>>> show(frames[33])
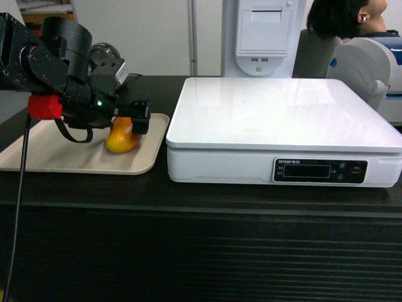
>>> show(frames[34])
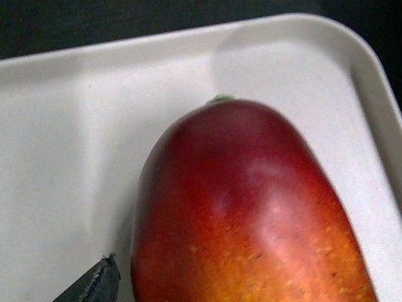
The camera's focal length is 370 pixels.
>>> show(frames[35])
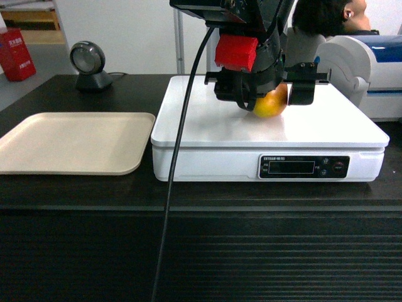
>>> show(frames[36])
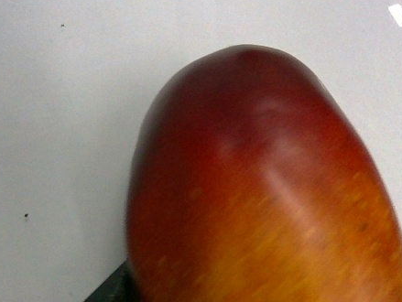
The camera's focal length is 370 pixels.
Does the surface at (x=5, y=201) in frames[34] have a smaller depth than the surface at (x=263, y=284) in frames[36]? no
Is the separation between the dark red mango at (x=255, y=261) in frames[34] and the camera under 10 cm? yes
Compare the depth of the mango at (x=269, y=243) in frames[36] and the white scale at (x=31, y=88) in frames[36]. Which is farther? the white scale
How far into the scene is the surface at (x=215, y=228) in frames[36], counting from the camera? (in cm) 6.4 cm
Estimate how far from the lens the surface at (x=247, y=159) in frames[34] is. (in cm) 8.4 cm
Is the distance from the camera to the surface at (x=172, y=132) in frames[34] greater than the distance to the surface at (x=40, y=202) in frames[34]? no
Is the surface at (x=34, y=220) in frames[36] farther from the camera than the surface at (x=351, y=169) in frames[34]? no
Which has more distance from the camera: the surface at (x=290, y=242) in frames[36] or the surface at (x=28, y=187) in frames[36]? the surface at (x=28, y=187) in frames[36]
